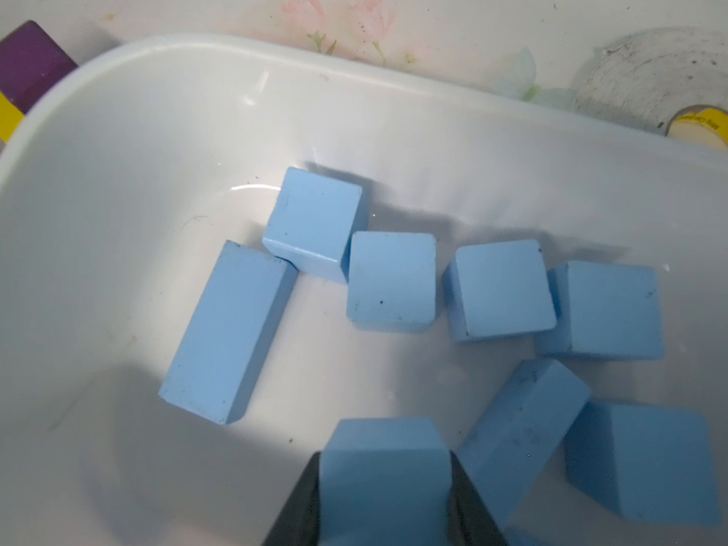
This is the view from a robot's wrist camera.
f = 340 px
(1) Turning the photo 90 degrees so its left edge becomes the bottom, would the blue brick at (213, 373) be below or above the gripper?
Solution: Below.
(2) Should someone behind the camera, looking the same way, grab the blue brick at (213, 373) with their right or left hand to avoid reaching across their body?
Solution: Left.
(3) Between saying the blue cube at (637, 450) is on the photo's right and saying it is on the photo's left, which is the mistake, the second or the first?
Solution: The second.
(4) Is the blue cube at (637, 450) more or less of a hazard to an arm working on the left side of the view than to one on the right?
Solution: Less.
